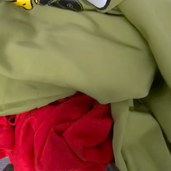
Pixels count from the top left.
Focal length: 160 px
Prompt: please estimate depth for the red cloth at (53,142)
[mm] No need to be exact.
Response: 125

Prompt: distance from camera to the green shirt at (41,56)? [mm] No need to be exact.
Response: 122

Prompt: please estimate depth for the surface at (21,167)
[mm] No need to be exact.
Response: 139

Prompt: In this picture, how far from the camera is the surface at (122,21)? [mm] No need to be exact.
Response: 151

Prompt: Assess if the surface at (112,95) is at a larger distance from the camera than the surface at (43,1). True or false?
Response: False.

